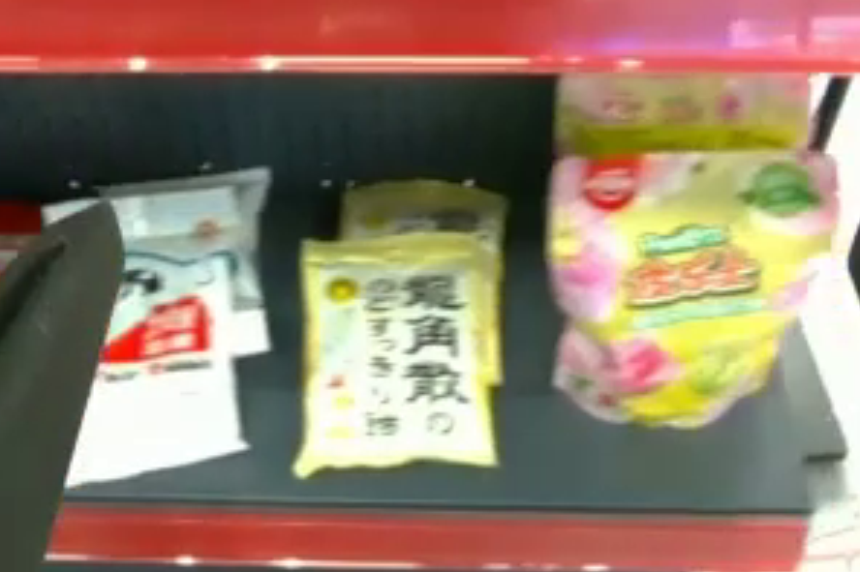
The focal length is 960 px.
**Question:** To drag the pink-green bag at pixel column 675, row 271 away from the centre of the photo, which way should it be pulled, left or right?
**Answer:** right

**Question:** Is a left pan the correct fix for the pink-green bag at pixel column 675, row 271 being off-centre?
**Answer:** no

